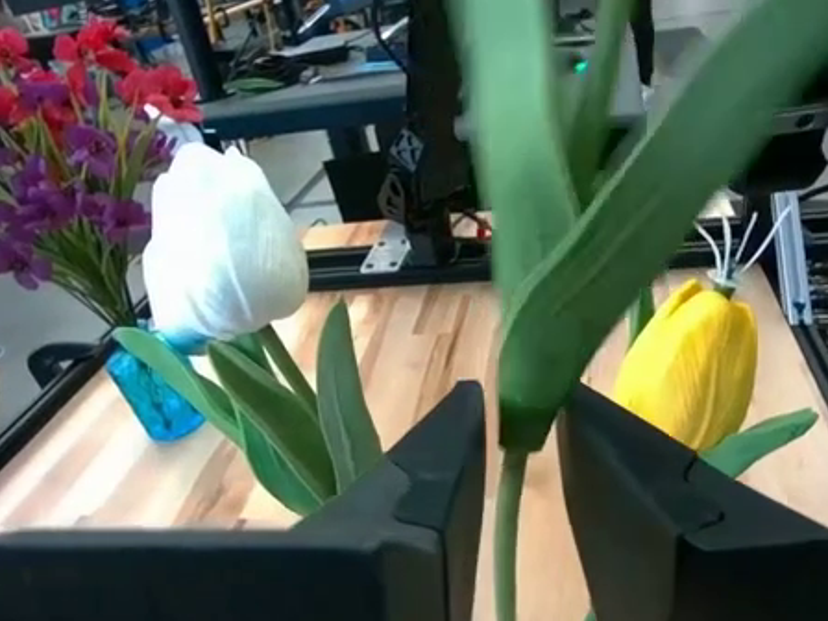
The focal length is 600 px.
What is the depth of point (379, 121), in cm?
97.0
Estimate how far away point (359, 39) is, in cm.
124.9
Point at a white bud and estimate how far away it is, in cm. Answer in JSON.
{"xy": [222, 241], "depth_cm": 14.1}
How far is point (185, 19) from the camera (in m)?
1.002
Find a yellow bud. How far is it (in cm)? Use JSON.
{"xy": [690, 365], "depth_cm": 14.3}
